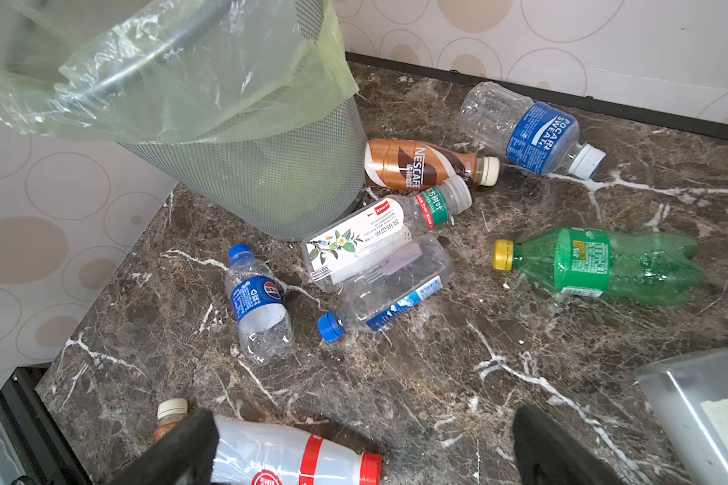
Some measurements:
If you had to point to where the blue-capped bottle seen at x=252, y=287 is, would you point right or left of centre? Left.
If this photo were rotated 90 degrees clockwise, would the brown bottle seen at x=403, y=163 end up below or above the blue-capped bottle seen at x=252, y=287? Below.
